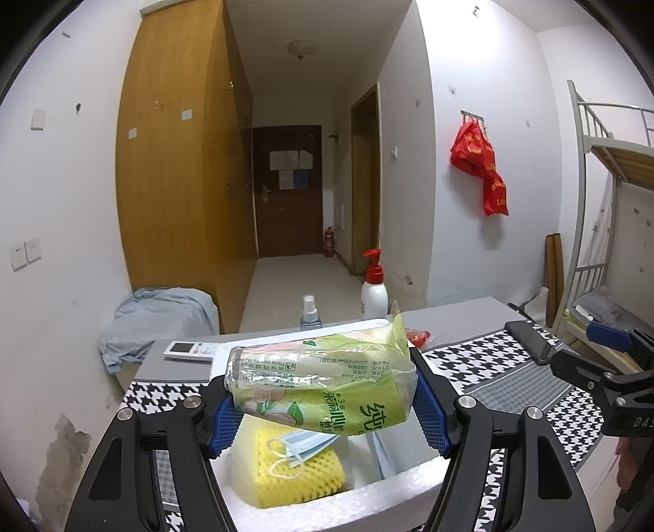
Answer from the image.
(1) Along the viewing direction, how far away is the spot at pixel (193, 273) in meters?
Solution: 1.283
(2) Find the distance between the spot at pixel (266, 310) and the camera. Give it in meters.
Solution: 2.256
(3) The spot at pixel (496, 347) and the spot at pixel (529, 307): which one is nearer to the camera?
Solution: spot at pixel (496, 347)
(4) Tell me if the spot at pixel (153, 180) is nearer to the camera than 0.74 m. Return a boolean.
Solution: False
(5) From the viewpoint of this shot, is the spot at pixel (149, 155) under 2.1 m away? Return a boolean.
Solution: True
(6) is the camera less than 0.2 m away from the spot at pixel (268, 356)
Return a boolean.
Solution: True
